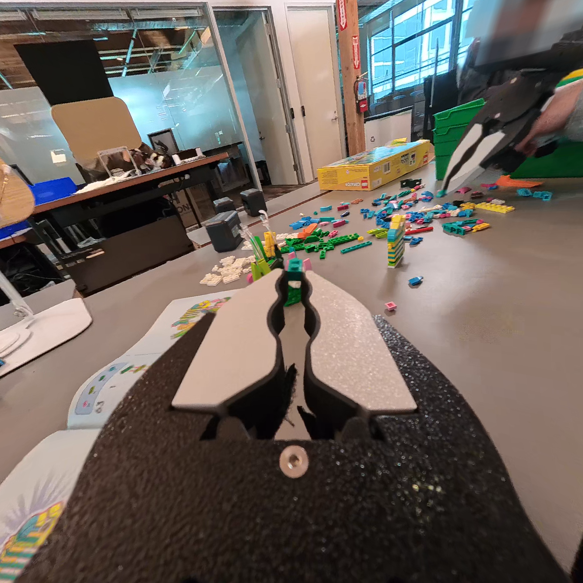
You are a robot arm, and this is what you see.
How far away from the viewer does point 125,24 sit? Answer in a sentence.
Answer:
Point 125,24 is at a depth of 2.8 m.
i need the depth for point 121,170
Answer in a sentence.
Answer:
The distance between the lens and point 121,170 is 1.5 m.
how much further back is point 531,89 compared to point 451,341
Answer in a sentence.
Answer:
Behind point 451,341, at a greater camera distance, sits point 531,89, by 0.1 m.
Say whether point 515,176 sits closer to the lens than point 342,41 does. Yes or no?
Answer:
yes
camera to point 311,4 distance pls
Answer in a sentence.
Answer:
The depth of point 311,4 is 3.7 m.
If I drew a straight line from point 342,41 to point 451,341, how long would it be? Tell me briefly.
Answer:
Straight-line distance, point 342,41 to point 451,341: 4.1 m.
